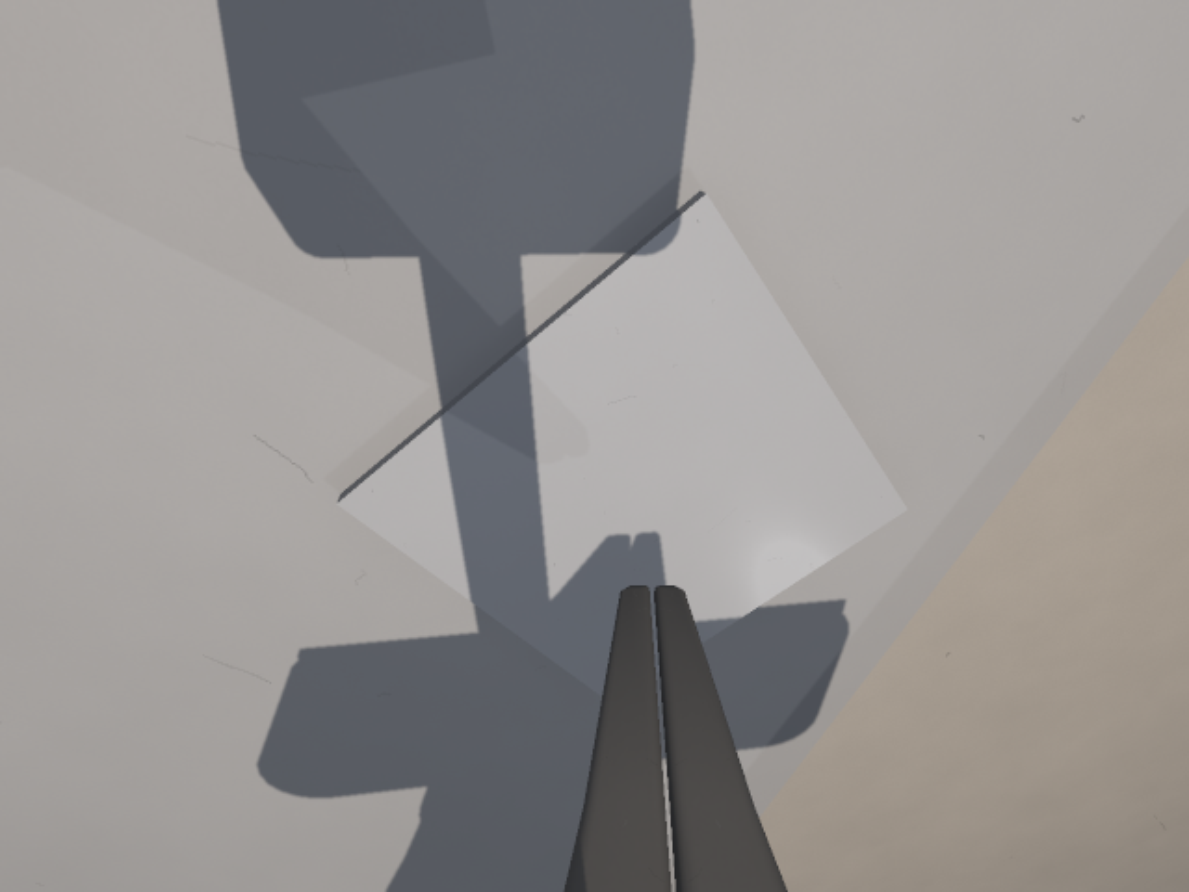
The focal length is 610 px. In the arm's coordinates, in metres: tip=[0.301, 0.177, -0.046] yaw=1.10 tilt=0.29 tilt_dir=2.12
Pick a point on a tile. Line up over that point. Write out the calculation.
Tile: pixel (636, 456)
Where the gripper would land: (631, 528)
Offset right in the picture ≈ 0.001 m
Offset up in the picture ≈ 0.018 m
Picture right, in the arm's axes = (cos(yaw), sin(yaw)) = (cos(1.10), sin(1.10)) = (0.454, 0.891)
Picture up, in the arm's axes = (-sin(yaw), cos(yaw)) = (-0.891, 0.454)
Move = offset right × picture right + offset up × picture up = 0.001 × (0.454, 0.891) + 0.018 × (-0.891, 0.454) = (-0.016, 0.009) m
Target = tip + move = (0.301, 0.177) + (-0.016, 0.009) = (0.285, 0.186) m
Length of the move = √((-0.016)² + 0.009²) = 0.018 m
Lined up already (within 0.02 m)? 0.018 < 0.02, so yes
